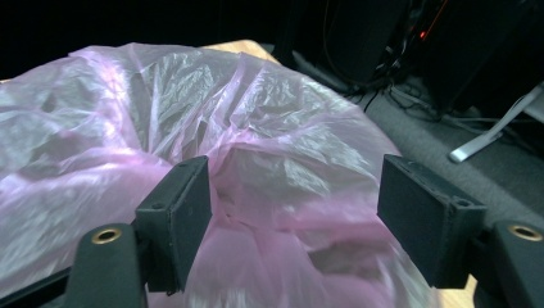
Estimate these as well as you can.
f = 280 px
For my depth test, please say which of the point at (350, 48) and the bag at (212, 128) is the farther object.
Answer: point at (350, 48)
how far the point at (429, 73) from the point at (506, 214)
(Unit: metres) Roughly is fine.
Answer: 0.9
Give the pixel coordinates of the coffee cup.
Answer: coffee cup not found
